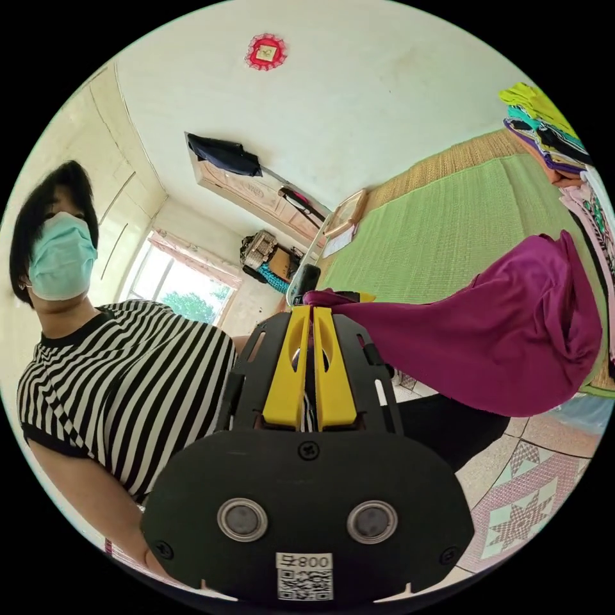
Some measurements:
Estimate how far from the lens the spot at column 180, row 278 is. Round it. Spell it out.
Three hundred thirty-five centimetres.

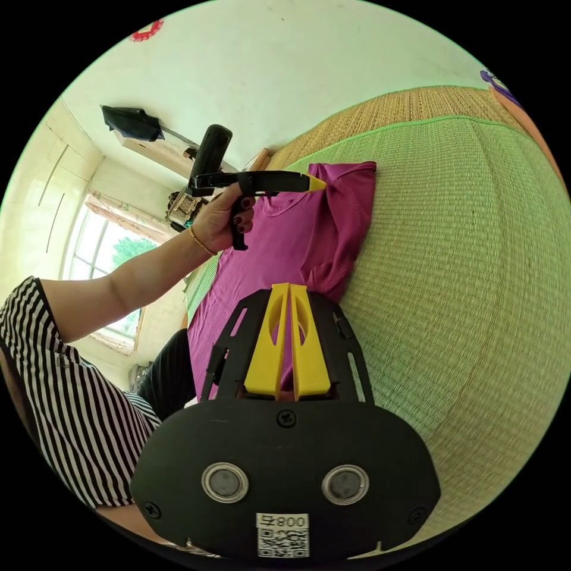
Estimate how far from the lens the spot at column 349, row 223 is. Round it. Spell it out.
Twenty-one centimetres.

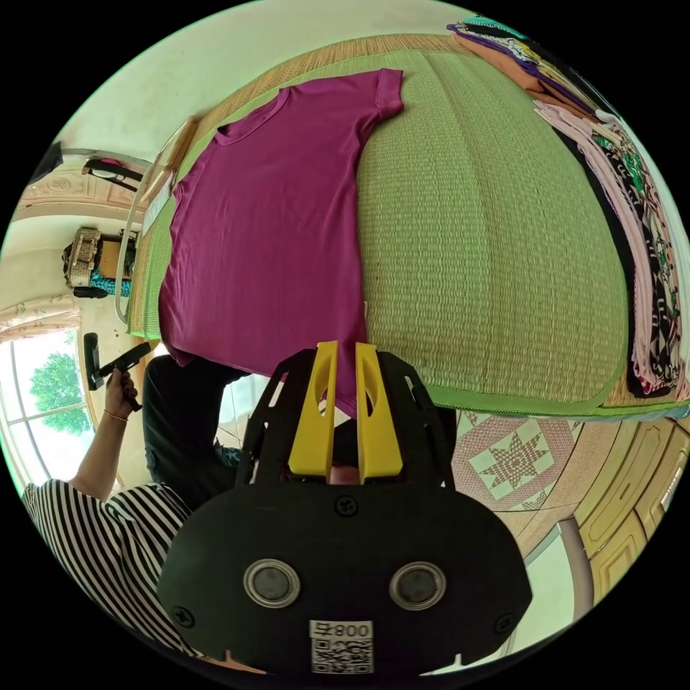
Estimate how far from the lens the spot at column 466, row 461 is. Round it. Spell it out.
Seventy-five centimetres.

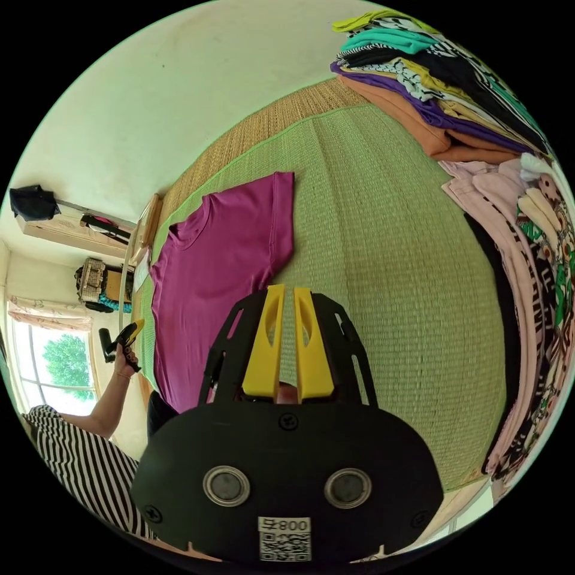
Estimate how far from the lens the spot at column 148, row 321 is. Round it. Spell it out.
Sixty-four centimetres.

